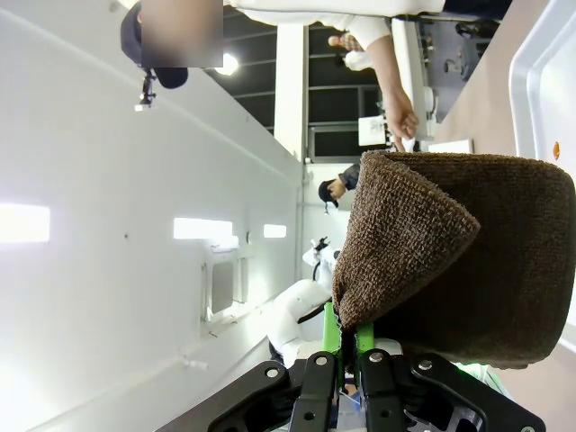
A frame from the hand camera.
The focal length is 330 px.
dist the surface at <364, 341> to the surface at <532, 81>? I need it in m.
0.44 meters
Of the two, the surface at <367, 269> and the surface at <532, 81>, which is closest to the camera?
the surface at <367, 269>
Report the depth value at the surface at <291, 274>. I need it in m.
5.60 meters
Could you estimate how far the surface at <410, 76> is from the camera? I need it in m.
1.76 meters
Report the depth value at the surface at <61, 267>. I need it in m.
1.47 meters
